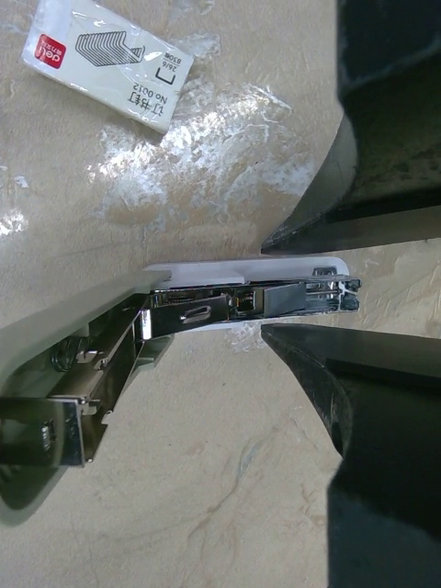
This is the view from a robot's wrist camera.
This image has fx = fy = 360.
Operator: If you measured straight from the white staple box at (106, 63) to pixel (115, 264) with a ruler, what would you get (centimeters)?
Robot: 7.7
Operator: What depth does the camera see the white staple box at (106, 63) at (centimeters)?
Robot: 12.9
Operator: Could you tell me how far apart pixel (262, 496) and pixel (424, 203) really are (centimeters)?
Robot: 19.5
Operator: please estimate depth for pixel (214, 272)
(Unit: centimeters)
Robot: 15.8
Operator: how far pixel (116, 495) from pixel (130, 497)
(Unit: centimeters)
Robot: 0.7
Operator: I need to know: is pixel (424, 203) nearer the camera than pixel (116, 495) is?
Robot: yes
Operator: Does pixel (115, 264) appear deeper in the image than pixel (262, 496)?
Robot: no
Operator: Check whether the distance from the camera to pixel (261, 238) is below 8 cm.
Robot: no
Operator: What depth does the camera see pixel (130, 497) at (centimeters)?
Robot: 18.1
